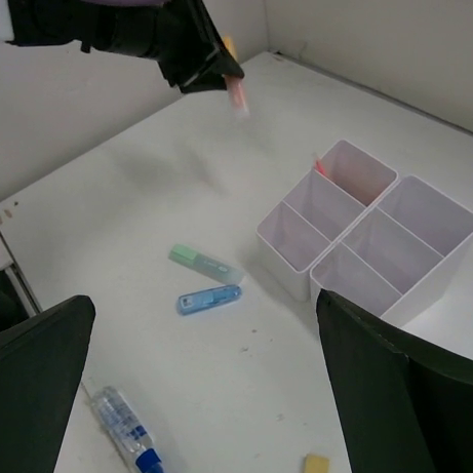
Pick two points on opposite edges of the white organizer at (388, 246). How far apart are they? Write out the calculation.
Physical span ≈ 21.3 cm
Opposite edges: (285, 198), (445, 287)
Apparent span = √((445 − 285)² + (287 − 198)²) = 183 px
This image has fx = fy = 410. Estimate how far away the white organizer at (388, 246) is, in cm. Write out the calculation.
Distance from the camera = focal length × physical span ÷ apparent span = 410 × 21.3 ÷ 183 = 47.7 cm
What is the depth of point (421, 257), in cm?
42.3
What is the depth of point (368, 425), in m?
0.098
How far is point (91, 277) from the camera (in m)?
0.607
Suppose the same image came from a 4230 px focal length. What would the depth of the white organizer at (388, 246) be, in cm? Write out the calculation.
Distance from the camera = focal length × physical span ÷ apparent span = 4230 × 21.3 ÷ 183 = 492.3 cm
